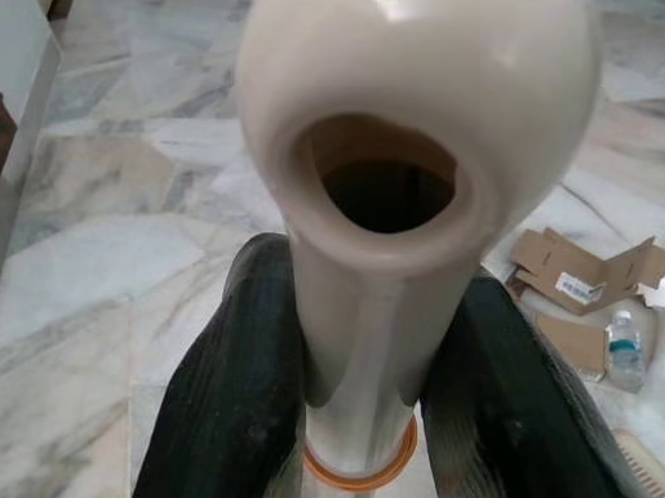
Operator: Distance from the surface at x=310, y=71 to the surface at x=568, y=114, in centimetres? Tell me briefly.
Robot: The real-world distance between the surface at x=568, y=114 and the surface at x=310, y=71 is approximately 3.2 centimetres.
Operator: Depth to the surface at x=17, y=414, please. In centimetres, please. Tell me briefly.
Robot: Relative to the camera, the surface at x=17, y=414 sits at a depth of 88.8 centimetres.
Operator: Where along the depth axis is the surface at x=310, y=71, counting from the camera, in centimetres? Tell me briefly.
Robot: From the viewpoint of this photo, the surface at x=310, y=71 is 6.1 centimetres away.
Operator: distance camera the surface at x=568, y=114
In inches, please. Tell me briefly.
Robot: Relative to the camera, the surface at x=568, y=114 sits at a depth of 2.5 inches.
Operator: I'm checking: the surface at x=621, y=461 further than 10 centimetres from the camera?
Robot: no
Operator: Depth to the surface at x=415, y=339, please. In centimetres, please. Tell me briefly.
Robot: The depth of the surface at x=415, y=339 is 6.8 centimetres.
